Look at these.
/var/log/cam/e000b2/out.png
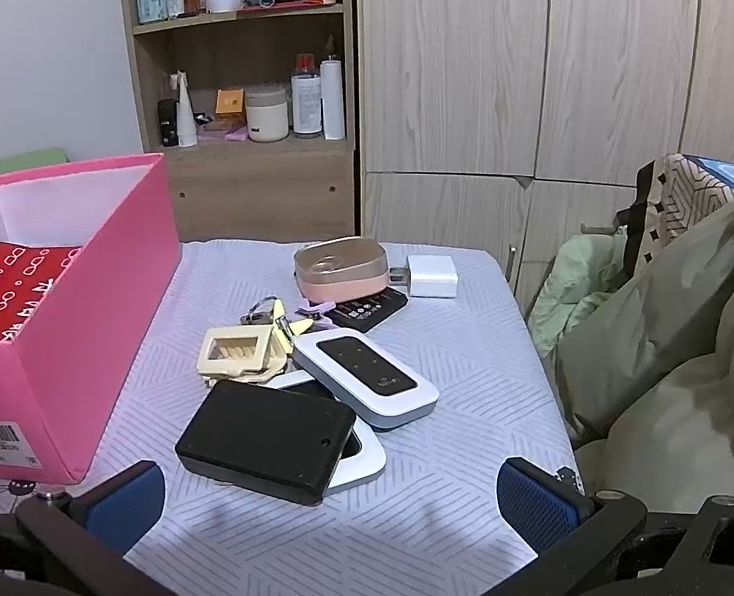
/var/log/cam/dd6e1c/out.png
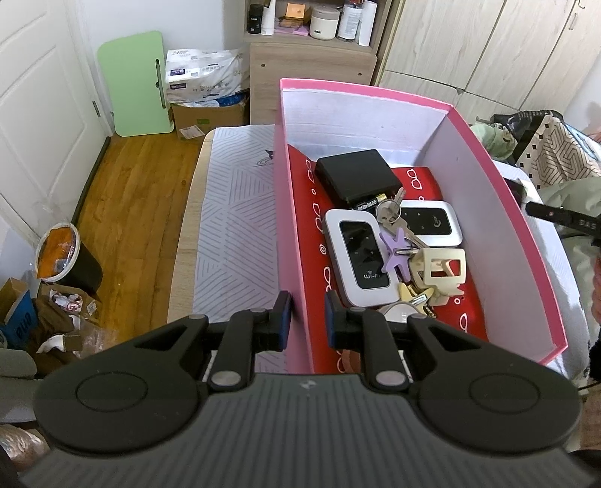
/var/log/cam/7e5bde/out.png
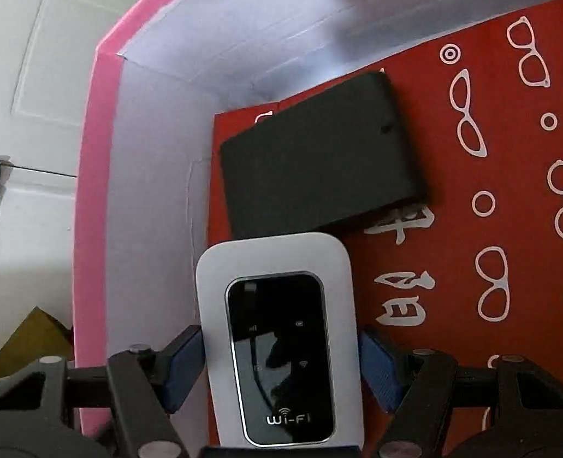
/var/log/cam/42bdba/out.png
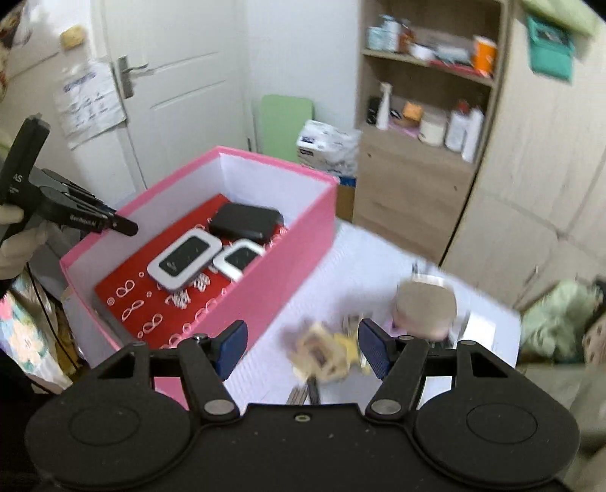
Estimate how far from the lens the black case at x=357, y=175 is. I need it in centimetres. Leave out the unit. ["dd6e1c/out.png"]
29.4

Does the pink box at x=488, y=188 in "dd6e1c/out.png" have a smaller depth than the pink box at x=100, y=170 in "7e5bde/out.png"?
No.

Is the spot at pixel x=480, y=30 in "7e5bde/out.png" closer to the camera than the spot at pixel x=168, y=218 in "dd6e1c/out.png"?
Yes.

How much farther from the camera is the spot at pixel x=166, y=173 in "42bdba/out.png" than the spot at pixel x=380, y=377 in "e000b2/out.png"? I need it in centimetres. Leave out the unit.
99.8

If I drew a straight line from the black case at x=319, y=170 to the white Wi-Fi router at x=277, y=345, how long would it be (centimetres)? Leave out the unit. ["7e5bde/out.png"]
6.9

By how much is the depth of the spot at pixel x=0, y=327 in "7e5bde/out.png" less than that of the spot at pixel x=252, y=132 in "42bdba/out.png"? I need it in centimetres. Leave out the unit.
82.7

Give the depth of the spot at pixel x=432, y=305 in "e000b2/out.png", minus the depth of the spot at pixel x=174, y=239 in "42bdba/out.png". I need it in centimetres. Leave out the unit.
6.5

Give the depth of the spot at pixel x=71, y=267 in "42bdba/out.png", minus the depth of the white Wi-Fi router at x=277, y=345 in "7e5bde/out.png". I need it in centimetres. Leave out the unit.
12.9

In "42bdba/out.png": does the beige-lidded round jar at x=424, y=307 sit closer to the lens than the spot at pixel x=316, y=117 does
Yes.

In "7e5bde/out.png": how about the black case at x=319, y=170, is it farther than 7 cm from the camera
Yes.

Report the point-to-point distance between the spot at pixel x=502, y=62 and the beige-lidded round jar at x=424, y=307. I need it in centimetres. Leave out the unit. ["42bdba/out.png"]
81.5

